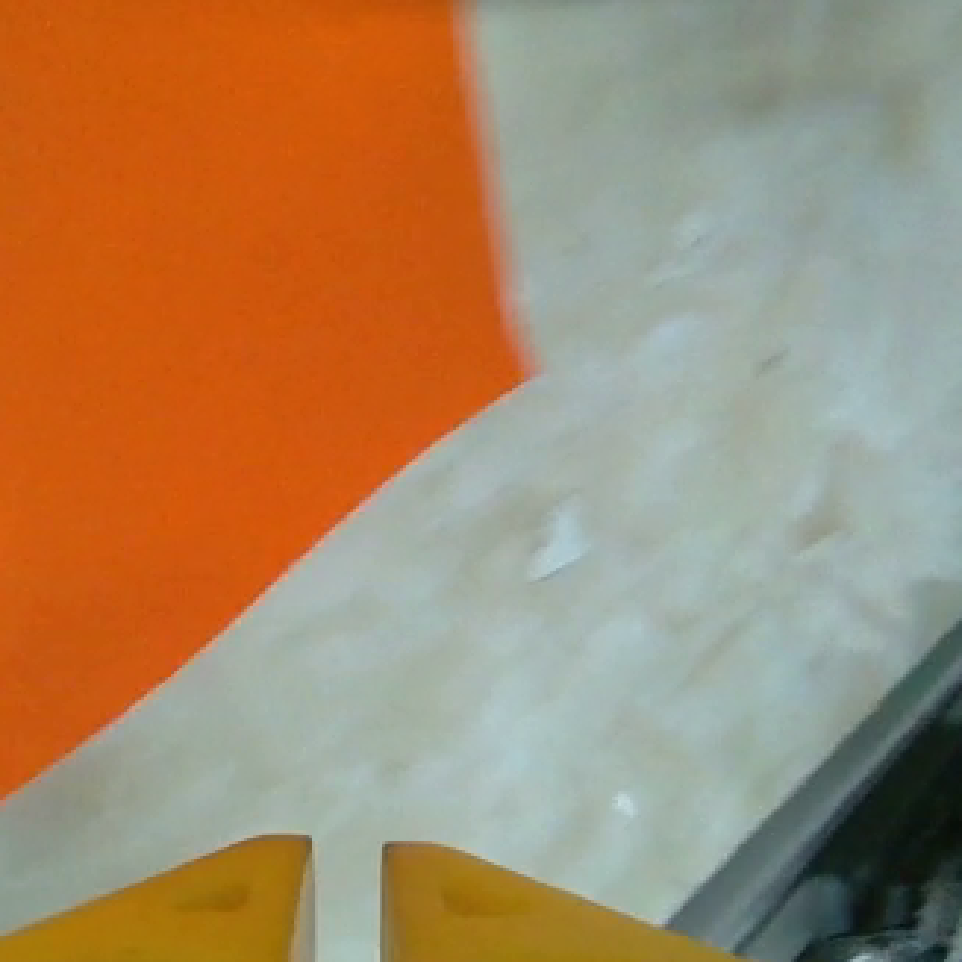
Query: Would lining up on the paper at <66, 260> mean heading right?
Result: no
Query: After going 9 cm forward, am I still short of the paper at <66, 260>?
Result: no
